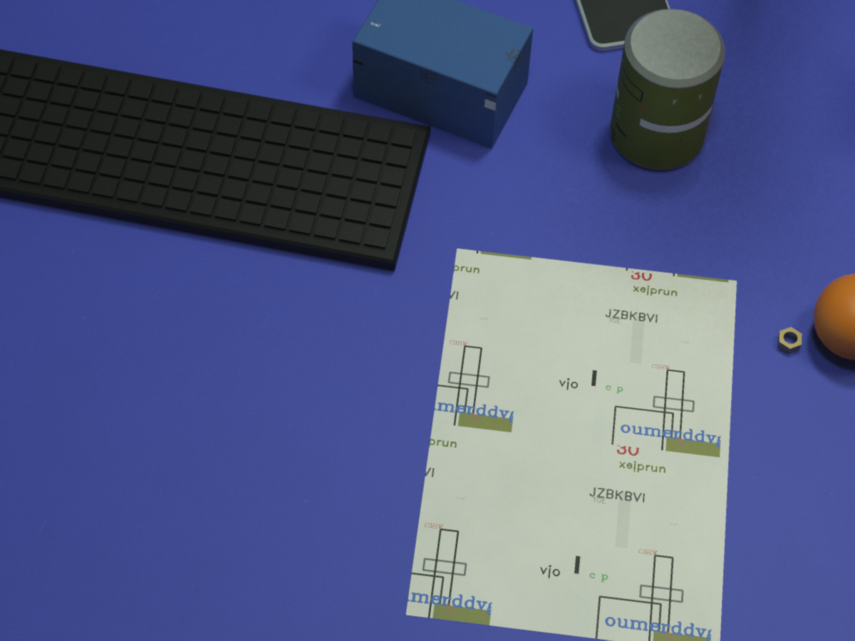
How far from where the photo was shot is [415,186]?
144.1 cm

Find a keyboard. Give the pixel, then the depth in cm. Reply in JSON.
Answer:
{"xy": [207, 159], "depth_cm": 144.4}

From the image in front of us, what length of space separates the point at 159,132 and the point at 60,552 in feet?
1.138

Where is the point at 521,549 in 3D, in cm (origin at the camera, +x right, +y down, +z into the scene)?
(6.5, 15.7, 129.9)

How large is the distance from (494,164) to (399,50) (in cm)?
11.5

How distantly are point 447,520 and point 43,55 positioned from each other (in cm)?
51.7

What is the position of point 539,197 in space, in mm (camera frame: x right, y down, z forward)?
(86, -94, 1453)

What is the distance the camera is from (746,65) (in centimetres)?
152.5

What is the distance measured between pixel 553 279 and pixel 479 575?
0.246 m

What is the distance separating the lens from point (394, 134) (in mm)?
1460

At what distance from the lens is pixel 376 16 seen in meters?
1.453

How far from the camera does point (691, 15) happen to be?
1.408 m

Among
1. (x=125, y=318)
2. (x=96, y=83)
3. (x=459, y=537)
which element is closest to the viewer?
(x=459, y=537)

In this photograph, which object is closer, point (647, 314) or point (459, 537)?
point (459, 537)

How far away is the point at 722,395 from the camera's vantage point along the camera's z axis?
136.6cm

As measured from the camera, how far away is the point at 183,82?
148.6 centimetres

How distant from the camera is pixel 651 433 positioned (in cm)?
134.9
